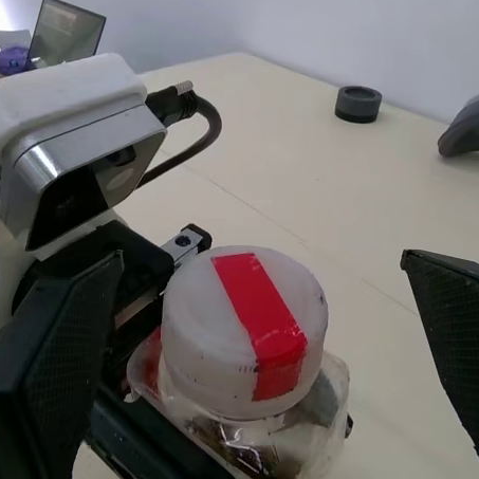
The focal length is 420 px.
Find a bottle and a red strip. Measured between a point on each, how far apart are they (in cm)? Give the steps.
Bottle: pixel (234, 367), depth ≈ 9.2 cm
Red strip: pixel (276, 336), depth ≈ 9.4 cm
Offset in the image plane ≈ 1.1 cm
Depth offset = 9.4 - 9.2 = 0.2 cm
Straight-line distance = sqrt(offset in the image plane^2 + depth offset^2) = sqrt(1.1^2 + 0.2^2) = 1.1 cm
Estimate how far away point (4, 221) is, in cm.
11.4
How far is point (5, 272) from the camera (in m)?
0.13
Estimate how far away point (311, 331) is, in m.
0.10
